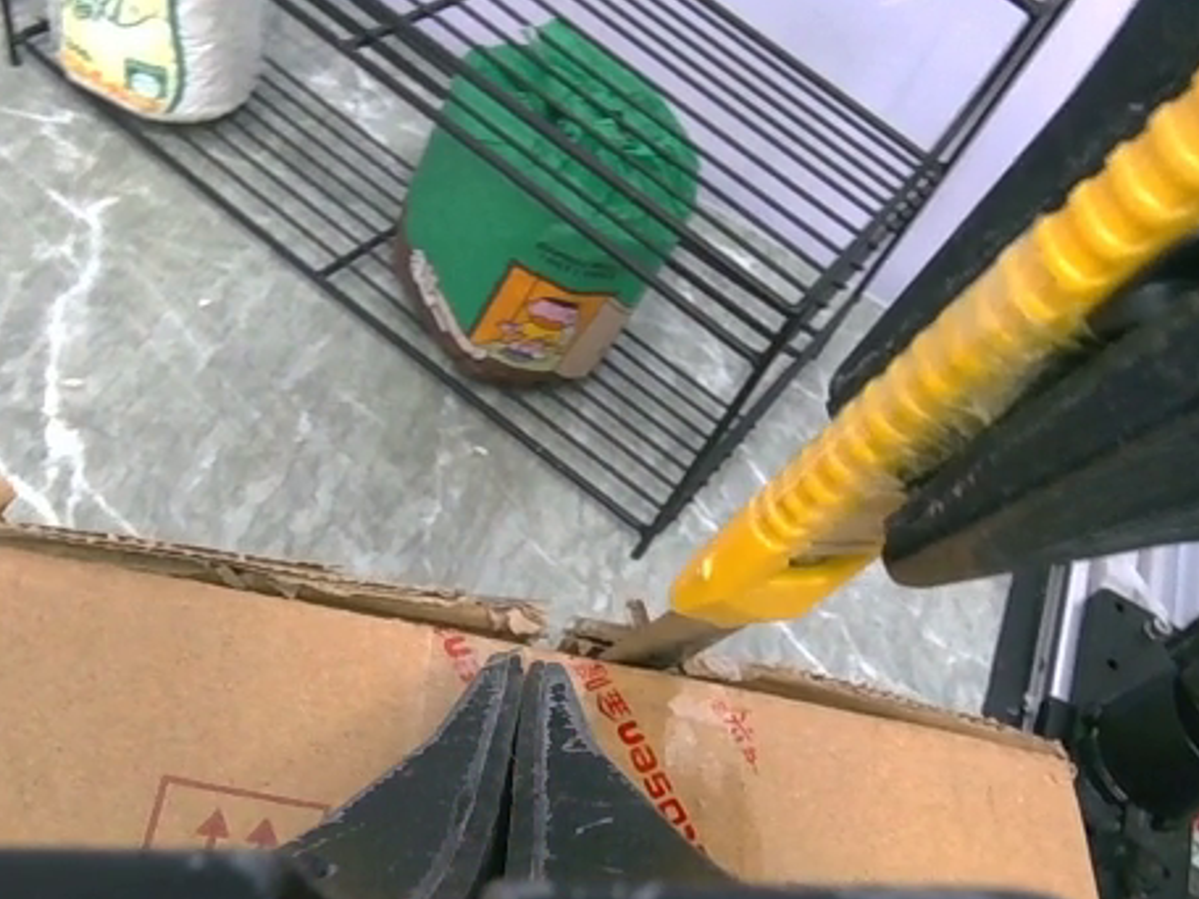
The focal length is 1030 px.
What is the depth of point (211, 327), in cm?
49.0
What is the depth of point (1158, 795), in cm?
47.4
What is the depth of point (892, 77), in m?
0.584
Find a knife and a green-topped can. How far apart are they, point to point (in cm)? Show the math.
Knife: at (992, 345), depth ≈ 9.3 cm
Green-topped can: at (545, 201), depth ≈ 39.8 cm
Offset in the image plane ≈ 12.9 cm
Depth offset = 39.8 − 9.3 = 30.5 cm
Straight-line distance = √(offset in the image plane² + depth offset²) = √(12.9² + 30.5²) = 33.1 cm
